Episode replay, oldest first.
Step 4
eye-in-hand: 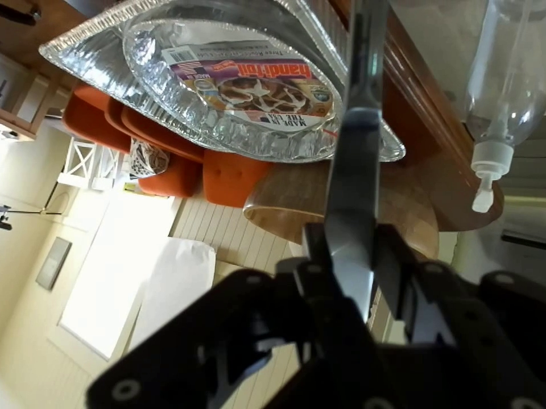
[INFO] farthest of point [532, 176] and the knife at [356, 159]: Point [532, 176]
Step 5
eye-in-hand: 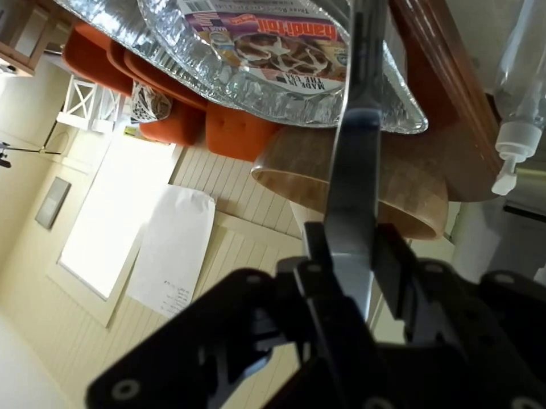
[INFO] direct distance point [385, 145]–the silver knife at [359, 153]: 32 cm
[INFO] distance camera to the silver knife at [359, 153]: 17 cm
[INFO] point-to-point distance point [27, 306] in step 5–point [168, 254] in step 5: 162 cm
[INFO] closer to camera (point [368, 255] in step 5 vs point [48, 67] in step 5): Point [368, 255] in step 5
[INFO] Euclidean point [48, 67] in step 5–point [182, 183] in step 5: 190 cm
